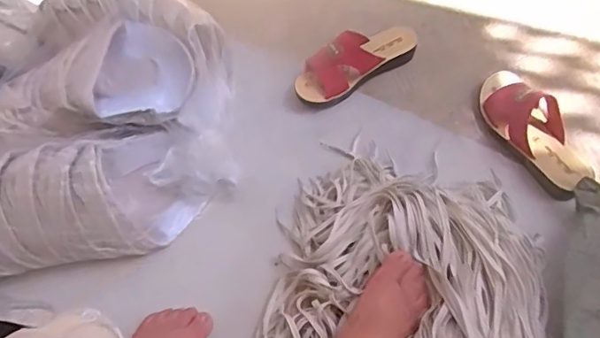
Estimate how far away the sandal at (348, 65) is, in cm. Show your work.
Opposite edges: (296, 94), (411, 28)
Physical size ≈ 22.3 cm
Size in the image = √((411 − 296)² + (94 − 28)²) = 133 px
Focal length ≈ 510 px
Depth = focal length × physical size / size in the image = 510 × 22.3 / 133 = 85.5 cm
